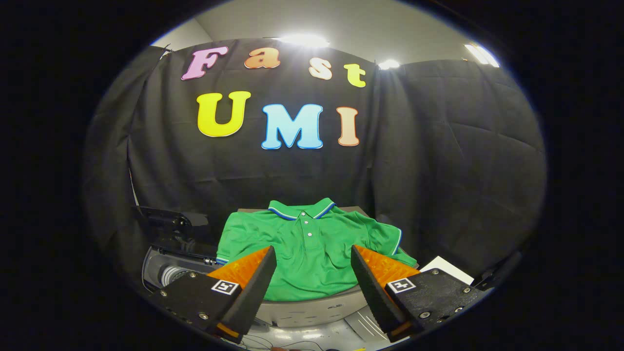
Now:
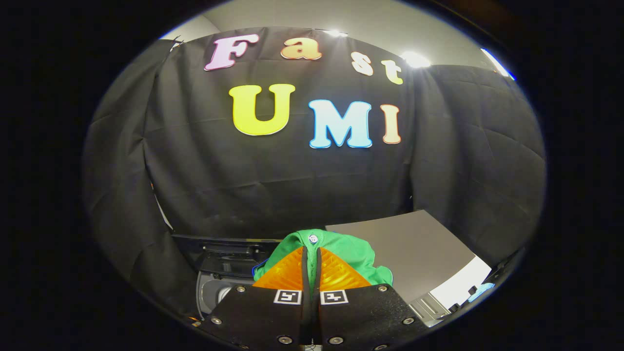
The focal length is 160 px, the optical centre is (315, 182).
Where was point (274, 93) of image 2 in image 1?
[232, 99]
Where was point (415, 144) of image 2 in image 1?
[376, 146]
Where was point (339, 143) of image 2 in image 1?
[289, 144]
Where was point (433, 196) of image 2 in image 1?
[396, 200]
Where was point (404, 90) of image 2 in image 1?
[367, 93]
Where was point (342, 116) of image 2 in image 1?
[293, 119]
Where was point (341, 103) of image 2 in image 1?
[293, 107]
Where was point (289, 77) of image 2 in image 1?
[248, 85]
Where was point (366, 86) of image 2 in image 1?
[321, 89]
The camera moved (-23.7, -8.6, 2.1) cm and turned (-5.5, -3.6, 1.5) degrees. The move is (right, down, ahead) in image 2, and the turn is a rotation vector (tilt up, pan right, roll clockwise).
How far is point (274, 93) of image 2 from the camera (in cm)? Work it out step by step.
Match in image 1: (232, 99)
Lens distortion: too large to triangulate
Estimated depth ≈ 67.1 cm
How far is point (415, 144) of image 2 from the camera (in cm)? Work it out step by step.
Match in image 1: (376, 146)
Lens distortion: too large to triangulate
Estimated depth ≈ 97.3 cm
